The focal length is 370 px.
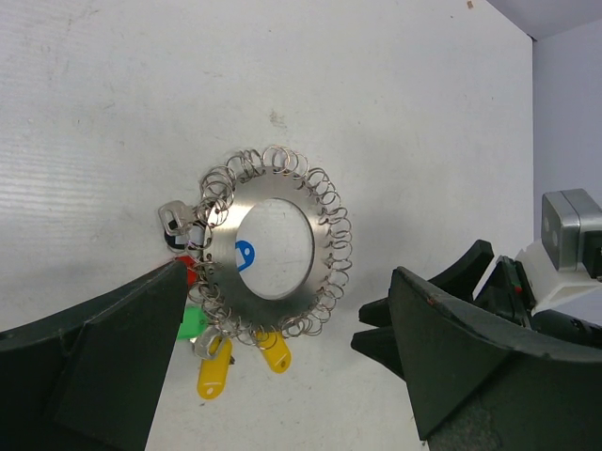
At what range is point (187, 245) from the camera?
266mm

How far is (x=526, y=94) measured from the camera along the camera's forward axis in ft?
2.25

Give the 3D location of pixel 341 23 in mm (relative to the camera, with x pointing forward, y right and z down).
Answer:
(371, 43, -208)

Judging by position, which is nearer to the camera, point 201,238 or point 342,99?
point 201,238

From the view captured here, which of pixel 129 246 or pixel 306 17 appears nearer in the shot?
pixel 129 246

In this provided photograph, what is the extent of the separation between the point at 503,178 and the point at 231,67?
1.704 feet

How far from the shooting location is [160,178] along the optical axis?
0.841 feet

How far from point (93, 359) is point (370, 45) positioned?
40.8 cm

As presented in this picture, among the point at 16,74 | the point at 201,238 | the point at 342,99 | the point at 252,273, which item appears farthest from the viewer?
the point at 342,99

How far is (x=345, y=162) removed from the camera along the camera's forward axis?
375mm

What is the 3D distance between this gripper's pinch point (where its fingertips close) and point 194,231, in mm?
141

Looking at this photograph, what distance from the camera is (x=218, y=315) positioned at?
0.28 metres

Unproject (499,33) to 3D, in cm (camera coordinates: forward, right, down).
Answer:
(60.9, 33.3, -32.7)

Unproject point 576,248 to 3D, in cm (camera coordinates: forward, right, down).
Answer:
(21.4, 16.2, 1.1)

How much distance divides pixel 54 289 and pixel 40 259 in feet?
0.06

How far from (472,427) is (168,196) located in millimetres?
233

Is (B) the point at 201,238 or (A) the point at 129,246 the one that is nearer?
(A) the point at 129,246

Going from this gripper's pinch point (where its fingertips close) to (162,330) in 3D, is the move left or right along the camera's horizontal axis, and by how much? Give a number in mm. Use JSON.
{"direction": "left", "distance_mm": 41}

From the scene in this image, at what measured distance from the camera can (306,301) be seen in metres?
0.34

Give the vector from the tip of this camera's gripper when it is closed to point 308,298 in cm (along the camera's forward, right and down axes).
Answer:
(19.0, 1.3, 4.6)

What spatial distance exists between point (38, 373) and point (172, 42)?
0.26m

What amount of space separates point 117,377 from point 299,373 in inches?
10.39

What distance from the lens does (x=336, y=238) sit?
0.37m

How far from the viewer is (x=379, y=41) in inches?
16.10

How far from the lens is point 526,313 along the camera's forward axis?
22.7cm

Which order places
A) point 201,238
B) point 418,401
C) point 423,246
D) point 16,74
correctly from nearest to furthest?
point 418,401 < point 16,74 < point 201,238 < point 423,246

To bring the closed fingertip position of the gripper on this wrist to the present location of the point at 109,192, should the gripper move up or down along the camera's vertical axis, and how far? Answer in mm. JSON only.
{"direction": "up", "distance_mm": 41}
